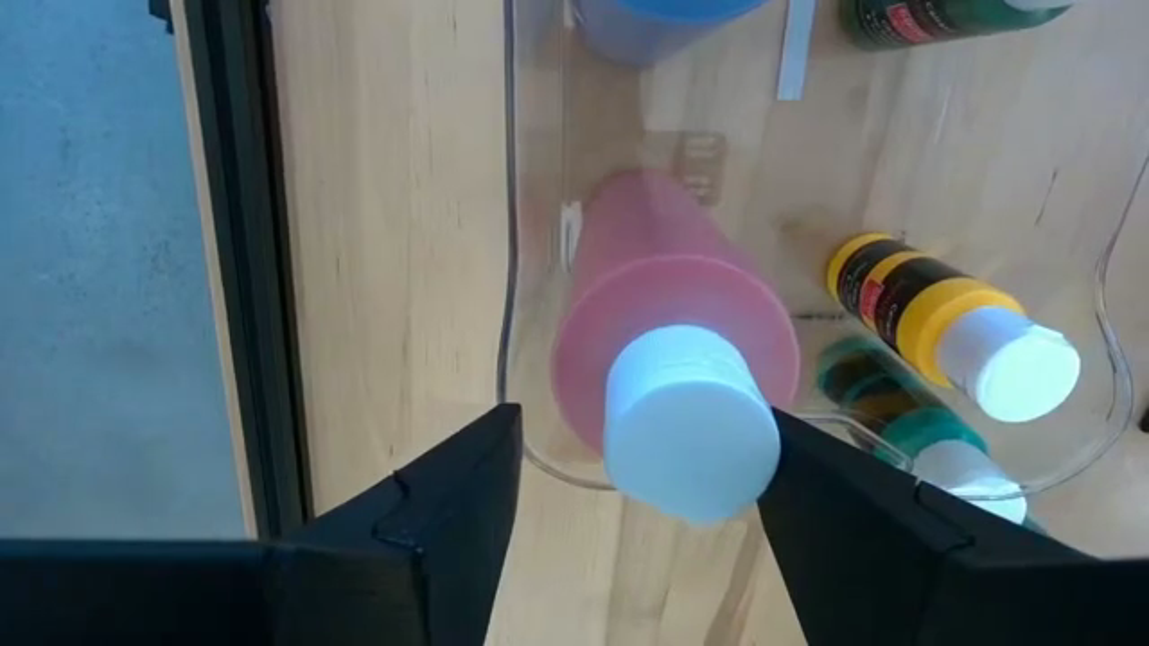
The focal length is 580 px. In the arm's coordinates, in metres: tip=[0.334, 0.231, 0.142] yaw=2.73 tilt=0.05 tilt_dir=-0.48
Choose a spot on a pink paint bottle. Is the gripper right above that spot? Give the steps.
Pink paint bottle: pixel (668, 366)
Spot straight below the gripper: (633, 429)
Gap right in the picture ≈ 0.004 m
Gap up in the picture ≈ 0.020 m
Picture right, in the arm's axes = (cos(yaw), sin(yaw)) = (cos(2.73), sin(2.73)) = (-0.916, 0.400)
Picture up, in the arm's axes = (-sin(yaw), cos(yaw)) = (-0.400, -0.916)
Move = gap right × picture right + gap up × picture up = 0.004 × (-0.916, 0.400) + 0.020 × (-0.400, -0.916) = (-0.012, -0.017) m
New position = tip + move = (0.334, 0.231) + (-0.012, -0.017) = (0.322, 0.214) m
Distance to move = √((-0.012)² + (-0.017)²) = 0.021 m
Lined up (within 0.02 m)? 0.021 ≥ 0.02, so no
